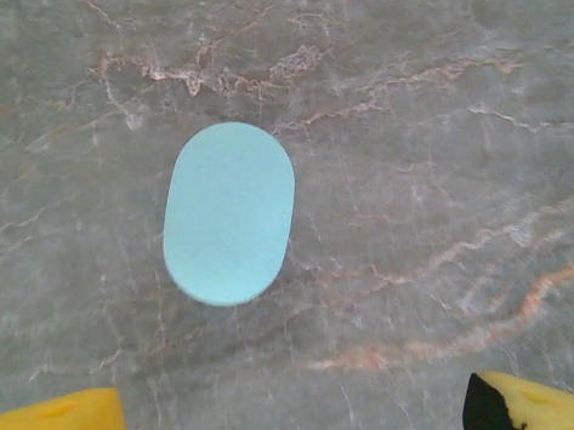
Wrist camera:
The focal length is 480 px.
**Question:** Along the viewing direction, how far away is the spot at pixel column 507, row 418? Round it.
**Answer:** 7 centimetres

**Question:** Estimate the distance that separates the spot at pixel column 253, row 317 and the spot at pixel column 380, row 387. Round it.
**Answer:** 6 centimetres

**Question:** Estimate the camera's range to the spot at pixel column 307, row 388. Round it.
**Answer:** 18 centimetres

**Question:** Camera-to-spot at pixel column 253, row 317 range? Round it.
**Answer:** 18 centimetres

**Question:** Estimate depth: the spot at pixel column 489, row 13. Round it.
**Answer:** 19 centimetres

